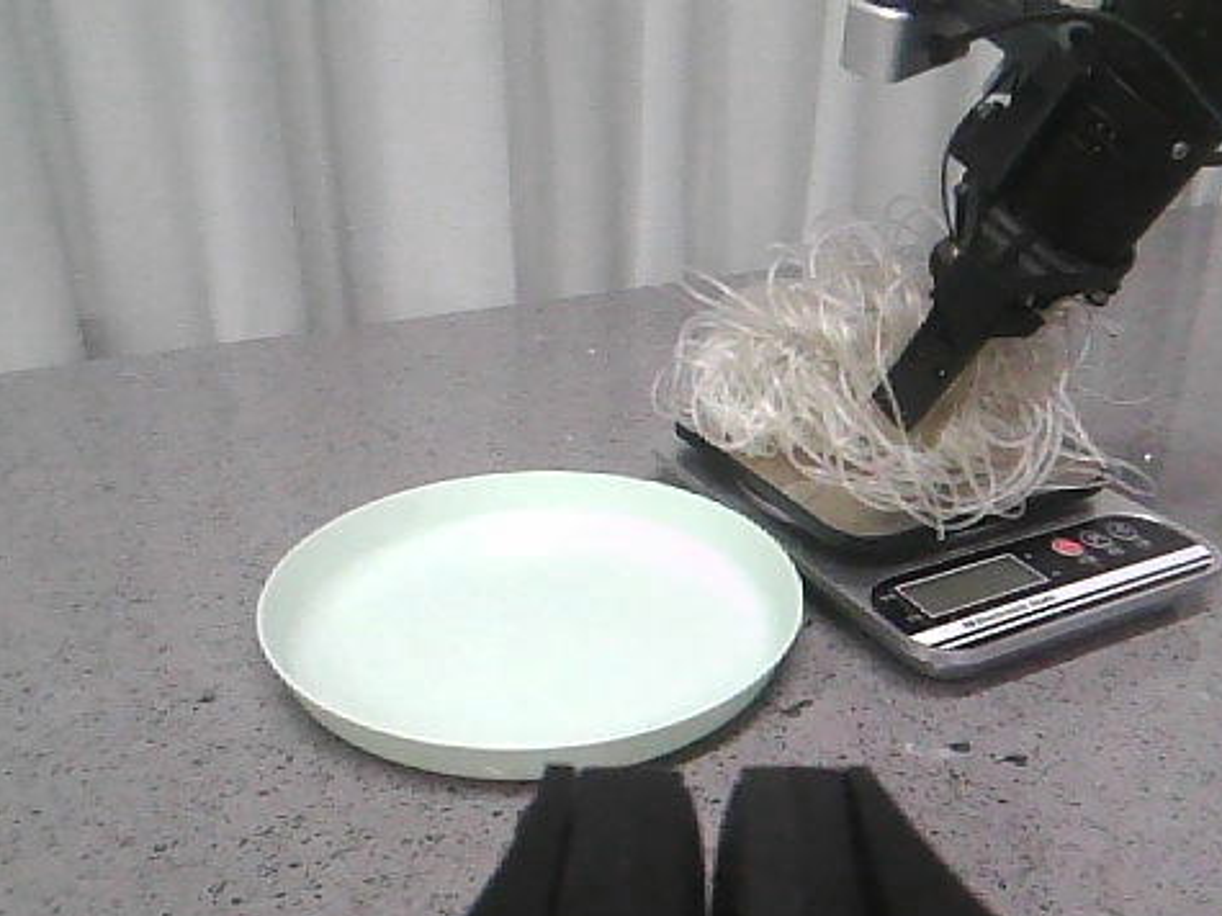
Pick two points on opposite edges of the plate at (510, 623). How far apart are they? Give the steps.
Actual span ≈ 17.9 cm
Edges: (258, 625), (798, 625)
Span in the image = 798 − 258 = 540 px
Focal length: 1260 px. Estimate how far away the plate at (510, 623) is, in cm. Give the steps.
Distance = focal length × actual span / span in the image = 1260 × 17.9 / 540 = 41.8 cm
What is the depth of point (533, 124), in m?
0.783
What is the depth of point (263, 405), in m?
0.630
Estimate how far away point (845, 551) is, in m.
0.465
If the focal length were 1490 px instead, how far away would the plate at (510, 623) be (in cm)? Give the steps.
Distance = focal length × actual span / span in the image = 1490 × 17.9 / 540 = 49.4 cm
